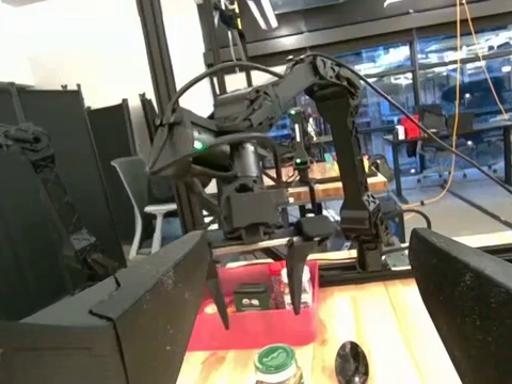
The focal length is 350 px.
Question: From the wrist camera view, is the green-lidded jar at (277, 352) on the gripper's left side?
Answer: yes

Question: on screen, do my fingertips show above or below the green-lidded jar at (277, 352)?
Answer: above

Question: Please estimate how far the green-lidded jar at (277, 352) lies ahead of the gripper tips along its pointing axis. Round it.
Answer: about 18 cm

